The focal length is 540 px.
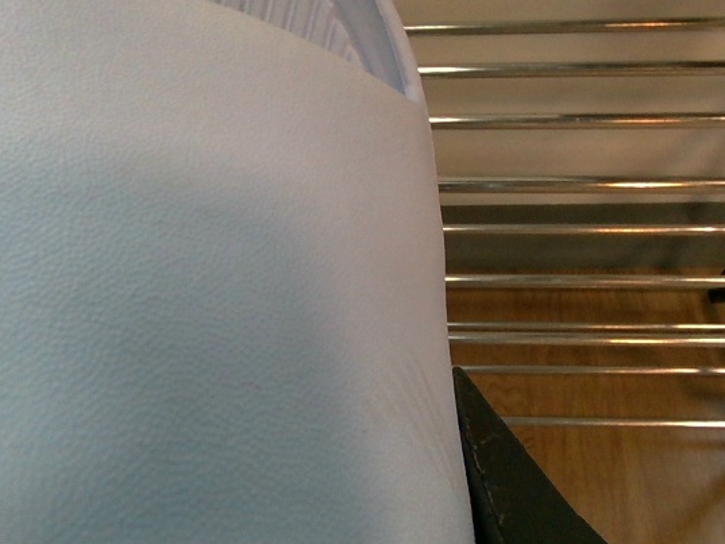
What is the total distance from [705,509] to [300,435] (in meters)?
0.575

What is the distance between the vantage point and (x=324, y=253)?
2.57 inches

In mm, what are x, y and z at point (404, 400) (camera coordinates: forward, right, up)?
(70, 5, -17)

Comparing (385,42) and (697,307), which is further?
(697,307)

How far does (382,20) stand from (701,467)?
22.73 inches

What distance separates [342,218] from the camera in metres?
0.067

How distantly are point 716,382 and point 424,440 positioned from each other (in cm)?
61.4

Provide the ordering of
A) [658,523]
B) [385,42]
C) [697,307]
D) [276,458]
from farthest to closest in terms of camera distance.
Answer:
[697,307]
[658,523]
[385,42]
[276,458]

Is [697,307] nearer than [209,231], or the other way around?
[209,231]

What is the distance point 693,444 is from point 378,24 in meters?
0.580

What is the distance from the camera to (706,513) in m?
0.484

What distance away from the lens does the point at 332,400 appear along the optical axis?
6.3cm

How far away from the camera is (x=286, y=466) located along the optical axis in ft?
0.197

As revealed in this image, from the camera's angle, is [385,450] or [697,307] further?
[697,307]

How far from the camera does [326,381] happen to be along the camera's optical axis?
63 mm

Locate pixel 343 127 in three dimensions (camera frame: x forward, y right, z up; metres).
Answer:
(0.071, -0.002, 0.019)

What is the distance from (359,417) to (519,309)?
1.908 ft

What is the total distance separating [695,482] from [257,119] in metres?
0.591

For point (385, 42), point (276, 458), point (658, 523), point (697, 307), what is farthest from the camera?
point (697, 307)

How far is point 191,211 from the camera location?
6.1cm

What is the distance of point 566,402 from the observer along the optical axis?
0.559 metres

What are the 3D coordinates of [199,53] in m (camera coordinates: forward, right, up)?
(0.066, -0.020, 0.027)

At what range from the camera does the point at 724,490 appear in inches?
19.40
